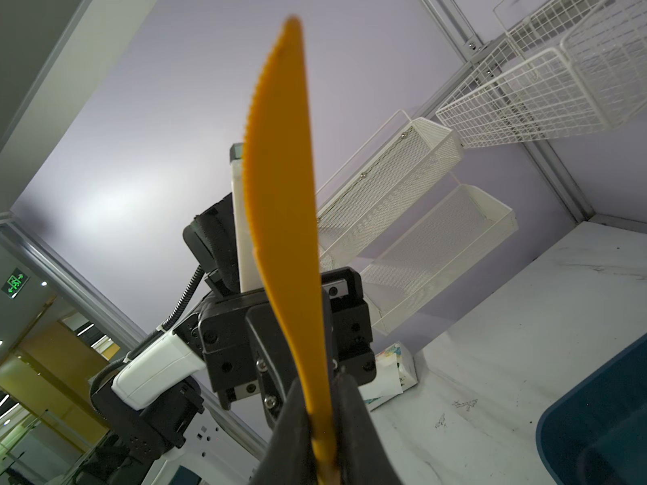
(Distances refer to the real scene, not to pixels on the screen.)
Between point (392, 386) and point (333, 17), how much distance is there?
0.733 meters

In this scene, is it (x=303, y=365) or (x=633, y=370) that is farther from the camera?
(x=633, y=370)

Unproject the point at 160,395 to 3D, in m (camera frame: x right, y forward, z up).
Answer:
(-0.240, 0.404, -0.210)

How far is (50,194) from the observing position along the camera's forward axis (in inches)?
26.12

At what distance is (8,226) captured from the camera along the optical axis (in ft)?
2.158

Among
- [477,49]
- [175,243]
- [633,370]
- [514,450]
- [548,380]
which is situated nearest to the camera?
[633,370]

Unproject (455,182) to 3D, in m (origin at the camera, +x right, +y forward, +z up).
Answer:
(0.293, 0.606, 0.127)

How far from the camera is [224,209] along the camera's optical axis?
21.8cm

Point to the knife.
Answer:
[282, 188]

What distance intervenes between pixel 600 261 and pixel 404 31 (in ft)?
1.811

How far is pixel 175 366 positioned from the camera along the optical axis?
0.336 m

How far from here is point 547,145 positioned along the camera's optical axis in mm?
577

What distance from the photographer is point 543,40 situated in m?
0.384

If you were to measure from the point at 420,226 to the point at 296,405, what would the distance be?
59.4 centimetres

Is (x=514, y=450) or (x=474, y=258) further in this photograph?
(x=474, y=258)

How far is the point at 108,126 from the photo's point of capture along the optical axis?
2.022ft

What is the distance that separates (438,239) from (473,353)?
0.749ft

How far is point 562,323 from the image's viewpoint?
0.472m
